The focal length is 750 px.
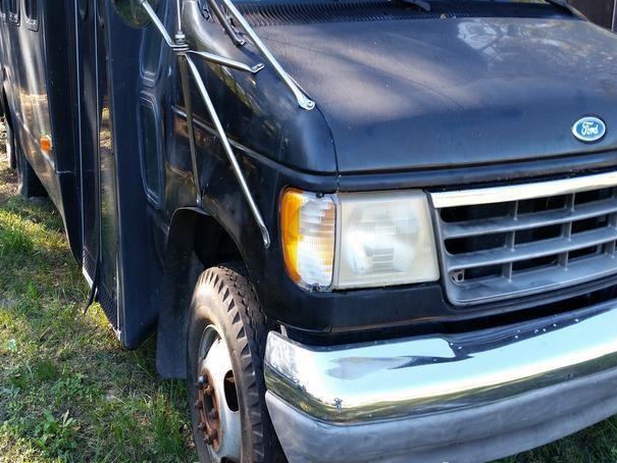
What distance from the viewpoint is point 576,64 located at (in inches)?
101

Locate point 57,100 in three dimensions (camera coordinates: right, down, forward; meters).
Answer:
(-1.35, -0.70, 3.98)

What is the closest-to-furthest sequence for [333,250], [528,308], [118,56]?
1. [333,250]
2. [528,308]
3. [118,56]

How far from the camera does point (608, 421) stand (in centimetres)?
351

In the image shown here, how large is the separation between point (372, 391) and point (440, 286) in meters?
0.39

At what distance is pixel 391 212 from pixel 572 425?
1027 mm

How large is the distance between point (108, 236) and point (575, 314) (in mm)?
2025

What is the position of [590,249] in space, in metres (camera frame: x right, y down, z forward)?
(0.97, 0.06, 2.62)

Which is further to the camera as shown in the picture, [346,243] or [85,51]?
[85,51]

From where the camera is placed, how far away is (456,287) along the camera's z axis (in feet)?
7.40

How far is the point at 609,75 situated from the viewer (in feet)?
8.37

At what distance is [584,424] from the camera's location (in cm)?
254

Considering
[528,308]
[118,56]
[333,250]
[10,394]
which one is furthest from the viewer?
[10,394]

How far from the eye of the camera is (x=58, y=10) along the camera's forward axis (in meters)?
3.86

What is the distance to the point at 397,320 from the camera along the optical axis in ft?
7.14

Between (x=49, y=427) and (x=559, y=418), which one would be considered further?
(x=49, y=427)

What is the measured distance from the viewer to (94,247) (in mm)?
3819

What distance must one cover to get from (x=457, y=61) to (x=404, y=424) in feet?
3.80

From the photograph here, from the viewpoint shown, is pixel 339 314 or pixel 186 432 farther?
pixel 186 432

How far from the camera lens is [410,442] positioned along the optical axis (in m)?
2.09

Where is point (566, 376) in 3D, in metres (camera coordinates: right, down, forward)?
(0.77, 0.43, 2.27)

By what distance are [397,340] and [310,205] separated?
18.8 inches

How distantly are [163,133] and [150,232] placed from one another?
0.50 m
